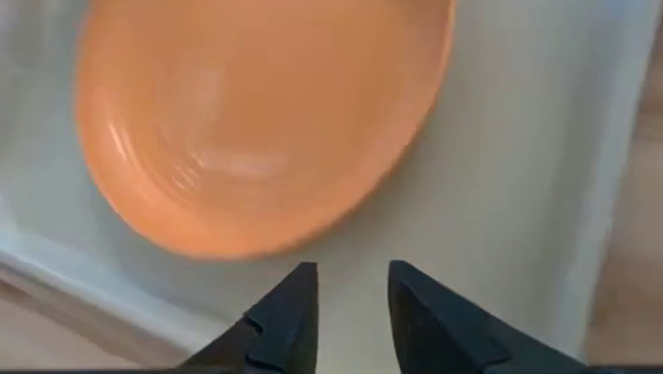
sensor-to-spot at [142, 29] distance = 30.3 cm
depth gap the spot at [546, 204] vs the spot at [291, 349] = 14.1 cm
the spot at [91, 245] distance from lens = 31.3 cm
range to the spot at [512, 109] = 21.5 cm
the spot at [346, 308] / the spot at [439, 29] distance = 14.8 cm
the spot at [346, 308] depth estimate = 23.4 cm
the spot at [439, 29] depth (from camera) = 20.6 cm
